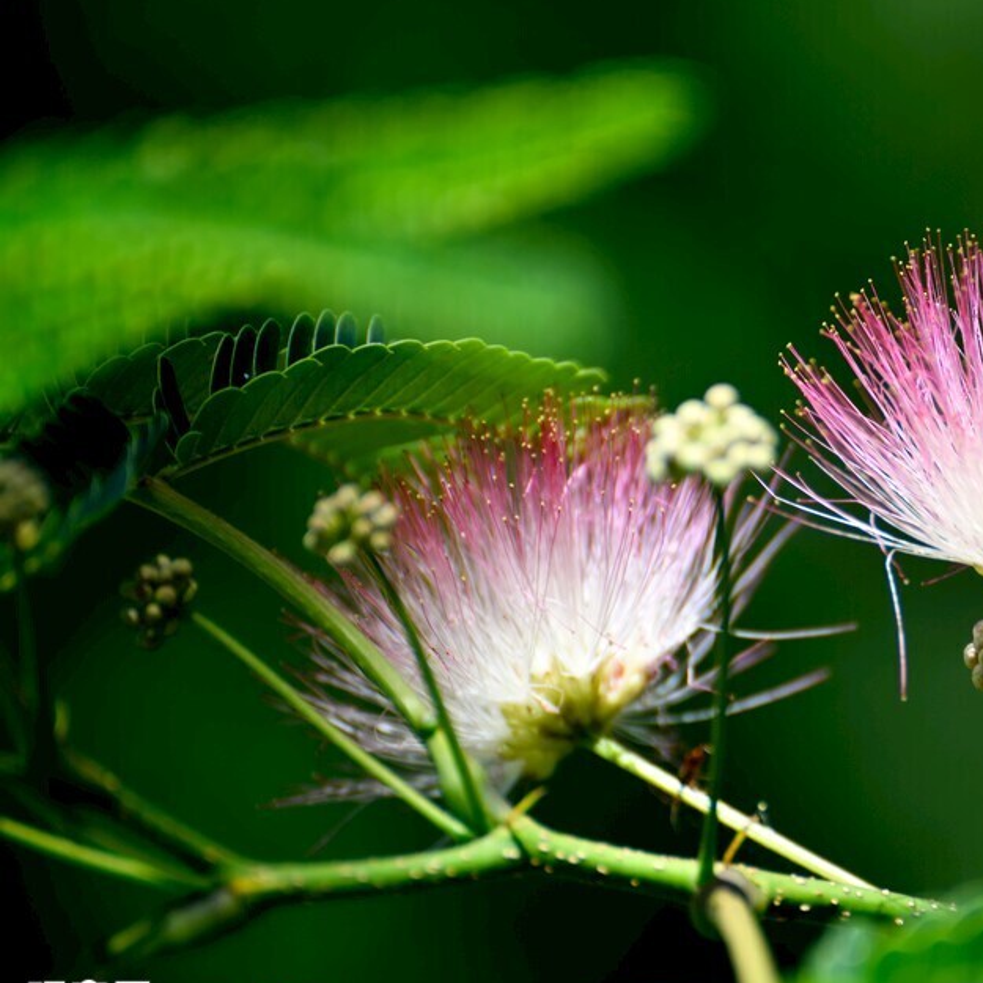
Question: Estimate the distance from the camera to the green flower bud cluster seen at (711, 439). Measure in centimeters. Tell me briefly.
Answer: Close to 20.4 cm.

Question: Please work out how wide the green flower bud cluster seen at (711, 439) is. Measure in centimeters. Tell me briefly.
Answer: roughly 1.1 cm

